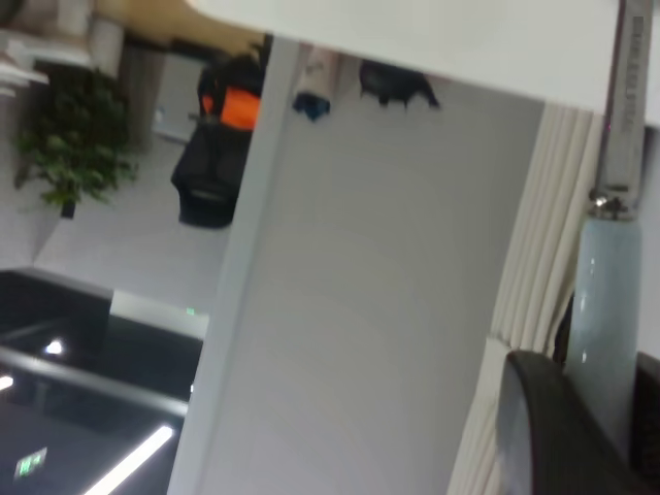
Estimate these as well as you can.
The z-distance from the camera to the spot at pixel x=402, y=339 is one hundred fifty-seven centimetres.
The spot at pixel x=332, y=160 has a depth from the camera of one hundred sixty centimetres.
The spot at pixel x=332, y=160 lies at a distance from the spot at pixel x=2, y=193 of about five hundred six centimetres.
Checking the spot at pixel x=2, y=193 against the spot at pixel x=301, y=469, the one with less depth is the spot at pixel x=301, y=469.
